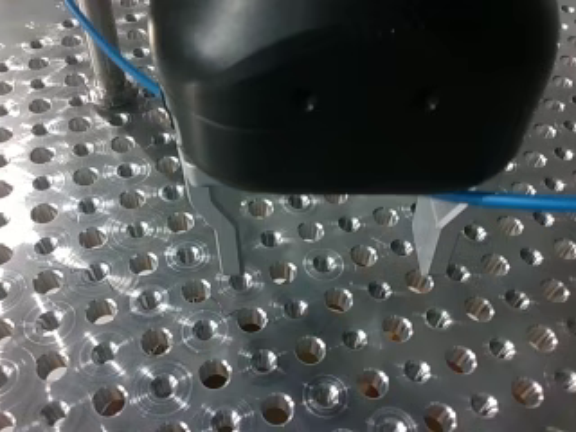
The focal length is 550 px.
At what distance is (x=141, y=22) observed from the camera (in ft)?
0.859

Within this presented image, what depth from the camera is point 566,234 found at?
19.6 cm

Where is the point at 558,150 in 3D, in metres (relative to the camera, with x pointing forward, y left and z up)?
(0.225, -0.111, 0.027)

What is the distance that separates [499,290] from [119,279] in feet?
0.402

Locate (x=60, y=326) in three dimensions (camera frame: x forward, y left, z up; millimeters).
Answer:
(161, 67, -33)

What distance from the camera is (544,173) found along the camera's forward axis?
0.707ft

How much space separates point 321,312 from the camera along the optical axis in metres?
0.169

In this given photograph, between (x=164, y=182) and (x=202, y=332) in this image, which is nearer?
(x=202, y=332)

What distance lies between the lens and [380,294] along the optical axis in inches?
6.92

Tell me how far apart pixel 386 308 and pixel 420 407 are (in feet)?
0.105

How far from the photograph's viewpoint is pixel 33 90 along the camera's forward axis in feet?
0.742

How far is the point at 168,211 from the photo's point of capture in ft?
0.626

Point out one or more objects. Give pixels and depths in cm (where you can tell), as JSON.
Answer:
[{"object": "upright post", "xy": [101, 58], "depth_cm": 20.7}, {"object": "cable", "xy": [564, 202]}]

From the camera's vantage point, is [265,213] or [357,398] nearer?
[357,398]

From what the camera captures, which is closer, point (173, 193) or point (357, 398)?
point (357, 398)

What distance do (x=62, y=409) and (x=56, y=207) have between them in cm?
7.2

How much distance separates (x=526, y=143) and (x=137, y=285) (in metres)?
0.163

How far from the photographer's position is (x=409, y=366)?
0.524 ft
